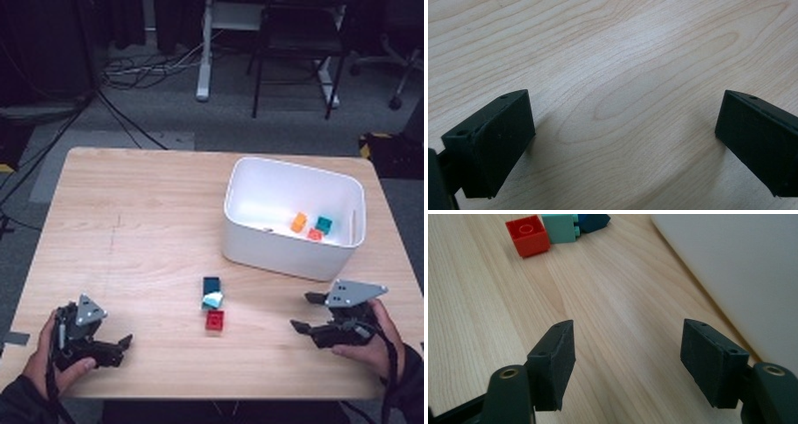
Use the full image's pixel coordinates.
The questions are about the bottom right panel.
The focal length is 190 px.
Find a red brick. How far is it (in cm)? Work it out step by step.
Position in the image: (527, 235)
Edge pixels: (513, 241), (545, 230)
Span in pixels = sqrt((545 - 513)^2 + (241 - 230)^2) = 34 px
Physical span ≈ 3.1 cm
Depth = focal length * physical span / span in pixels = 190 * 3.1 / 34 = 17.3 cm
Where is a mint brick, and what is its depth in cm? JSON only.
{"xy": [560, 227], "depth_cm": 18.8}
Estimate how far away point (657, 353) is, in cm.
14.4
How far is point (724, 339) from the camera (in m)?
0.075
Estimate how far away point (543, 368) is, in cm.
6.6
